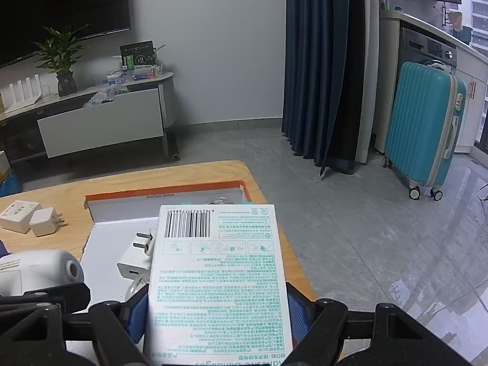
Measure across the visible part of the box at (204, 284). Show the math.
True size ≈ 6.0 cm
Edges: (149, 282), (286, 287)
Apparent size = √((286 − 149)² + (287 − 282)²) = 137 px
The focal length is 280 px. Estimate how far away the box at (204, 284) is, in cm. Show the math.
Distance = focal length × true size / apparent size = 280 × 6.0 / 137 = 12.3 cm
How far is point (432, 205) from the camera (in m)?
1.02
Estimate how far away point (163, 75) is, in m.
1.24
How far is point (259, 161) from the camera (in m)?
1.37
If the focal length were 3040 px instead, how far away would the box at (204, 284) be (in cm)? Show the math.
Distance = focal length × true size / apparent size = 3040 × 6.0 / 137 = 133.1 cm
